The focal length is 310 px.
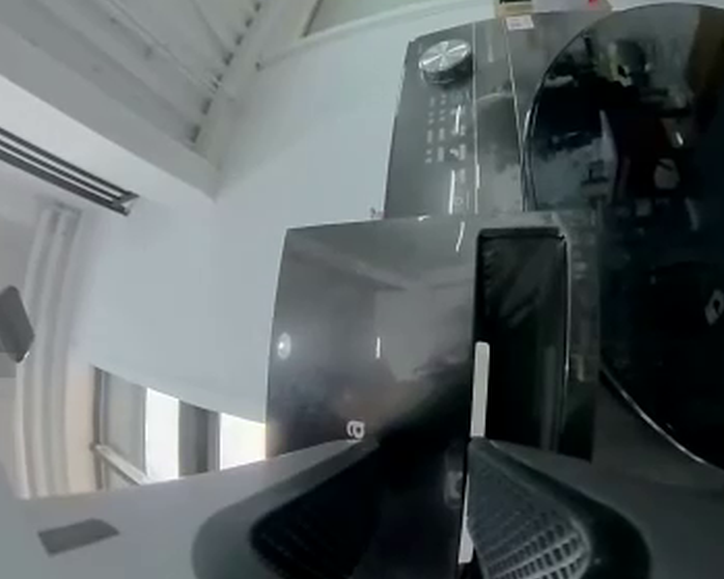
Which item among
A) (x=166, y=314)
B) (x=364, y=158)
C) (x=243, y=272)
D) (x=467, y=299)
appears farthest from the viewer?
(x=166, y=314)

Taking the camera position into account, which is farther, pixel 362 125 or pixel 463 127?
pixel 362 125

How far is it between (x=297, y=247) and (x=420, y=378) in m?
0.07

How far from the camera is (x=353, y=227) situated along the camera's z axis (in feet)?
0.41

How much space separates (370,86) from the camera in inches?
59.06

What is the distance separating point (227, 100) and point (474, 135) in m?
2.27

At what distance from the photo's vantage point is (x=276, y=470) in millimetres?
79

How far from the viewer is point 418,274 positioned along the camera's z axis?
0.11 m

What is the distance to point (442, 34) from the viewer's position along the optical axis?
0.34 m

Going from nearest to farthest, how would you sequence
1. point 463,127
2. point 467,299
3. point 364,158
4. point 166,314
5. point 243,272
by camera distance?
point 467,299
point 463,127
point 364,158
point 243,272
point 166,314

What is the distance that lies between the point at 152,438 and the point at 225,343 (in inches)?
59.23

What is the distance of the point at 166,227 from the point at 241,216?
775mm

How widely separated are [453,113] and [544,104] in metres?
0.10

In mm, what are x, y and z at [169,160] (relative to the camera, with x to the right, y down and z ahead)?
(-1059, -675, 1550)

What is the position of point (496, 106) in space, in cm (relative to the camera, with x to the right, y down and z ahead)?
(12.9, -18.7, 26.8)

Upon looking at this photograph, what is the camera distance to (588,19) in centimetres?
24.3

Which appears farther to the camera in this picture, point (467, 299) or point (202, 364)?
point (202, 364)

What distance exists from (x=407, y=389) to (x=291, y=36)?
9.794 feet

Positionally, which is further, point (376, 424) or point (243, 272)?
point (243, 272)

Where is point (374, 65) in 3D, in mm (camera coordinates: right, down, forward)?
(24, -1245, 1535)

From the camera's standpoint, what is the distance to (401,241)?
0.383ft

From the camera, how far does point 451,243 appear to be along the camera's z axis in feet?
0.36

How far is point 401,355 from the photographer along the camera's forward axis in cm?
11.0
